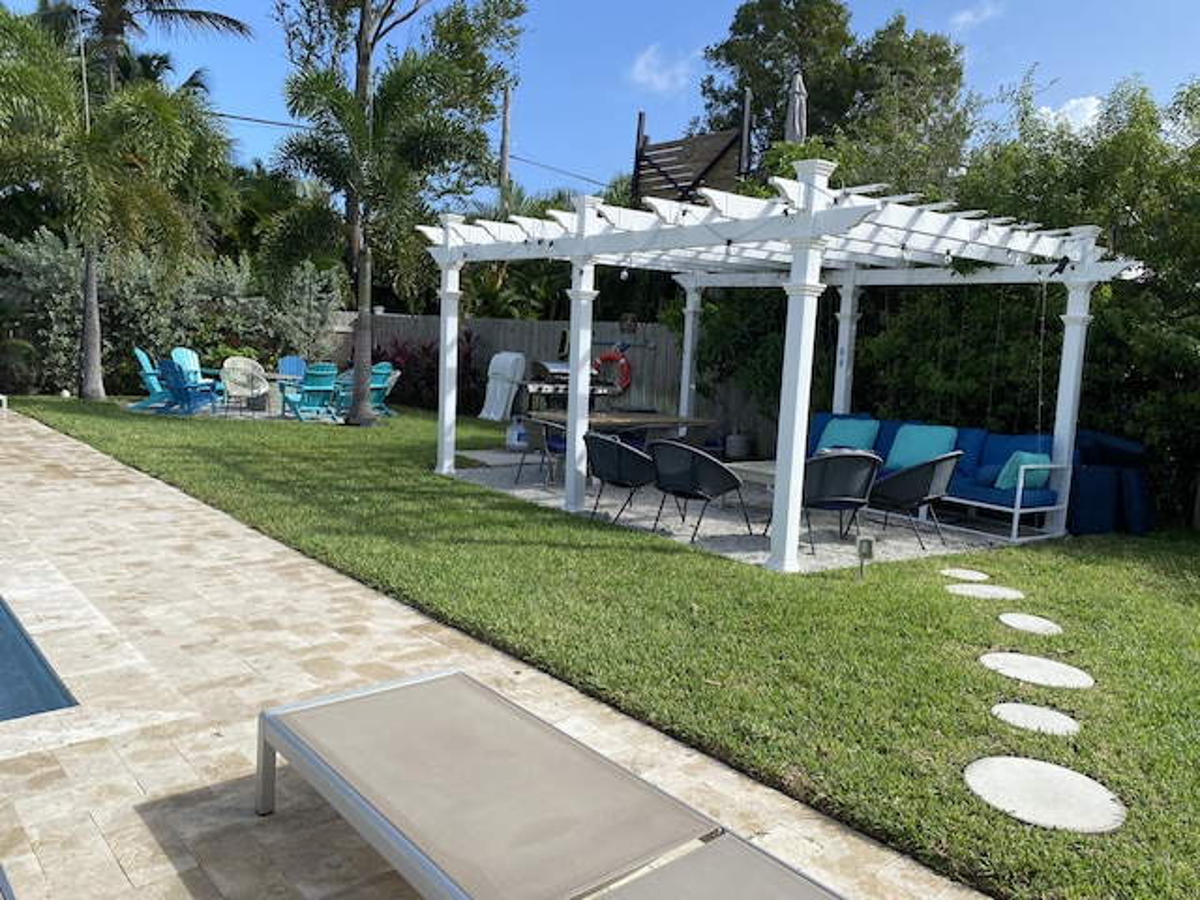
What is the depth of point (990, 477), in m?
8.641
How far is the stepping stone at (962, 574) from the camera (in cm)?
677.3
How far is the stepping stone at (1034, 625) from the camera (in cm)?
552.7
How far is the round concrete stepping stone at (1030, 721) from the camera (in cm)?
406.6
